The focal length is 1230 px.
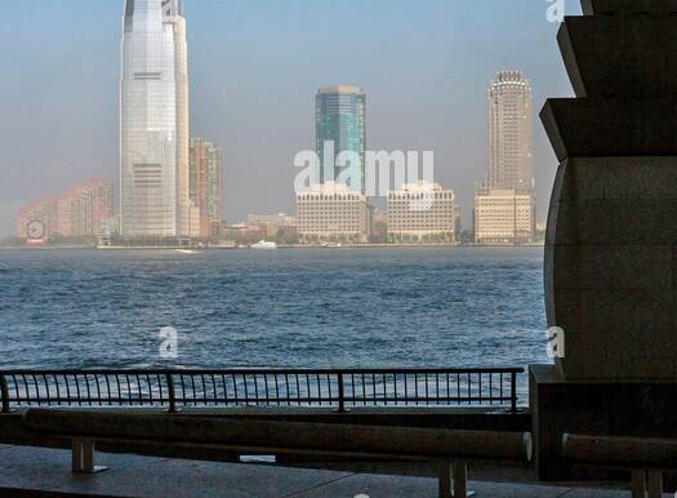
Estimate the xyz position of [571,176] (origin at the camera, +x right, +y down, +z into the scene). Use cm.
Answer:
(233, -73, 1217)

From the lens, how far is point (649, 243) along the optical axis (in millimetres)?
12056

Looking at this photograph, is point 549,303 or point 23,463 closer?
point 23,463

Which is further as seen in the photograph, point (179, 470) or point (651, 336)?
point (651, 336)

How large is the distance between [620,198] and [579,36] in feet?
5.41

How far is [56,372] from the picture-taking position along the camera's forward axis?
2080 cm

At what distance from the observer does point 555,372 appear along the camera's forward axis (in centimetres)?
1246

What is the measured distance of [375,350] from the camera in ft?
256

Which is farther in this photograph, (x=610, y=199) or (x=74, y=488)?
(x=610, y=199)

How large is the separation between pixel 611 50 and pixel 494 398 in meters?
9.47

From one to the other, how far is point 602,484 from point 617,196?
9.85 ft

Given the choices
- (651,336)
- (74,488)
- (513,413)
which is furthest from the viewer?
(513,413)

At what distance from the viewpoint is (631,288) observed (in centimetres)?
1205

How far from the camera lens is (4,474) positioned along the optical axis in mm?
8181

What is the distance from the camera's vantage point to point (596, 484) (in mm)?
12786

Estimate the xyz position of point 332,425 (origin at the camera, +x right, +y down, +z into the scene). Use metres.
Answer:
(-0.04, 1.02, 7.12)

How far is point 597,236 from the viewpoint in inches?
476

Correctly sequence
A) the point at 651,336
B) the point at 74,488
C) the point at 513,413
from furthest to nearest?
the point at 513,413 > the point at 651,336 > the point at 74,488

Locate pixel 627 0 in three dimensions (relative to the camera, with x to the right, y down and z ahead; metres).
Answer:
(2.89, -2.48, 12.18)

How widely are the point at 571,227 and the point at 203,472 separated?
211 inches

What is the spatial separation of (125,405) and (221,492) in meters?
16.1

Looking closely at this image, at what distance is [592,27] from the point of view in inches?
475

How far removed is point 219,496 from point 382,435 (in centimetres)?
105
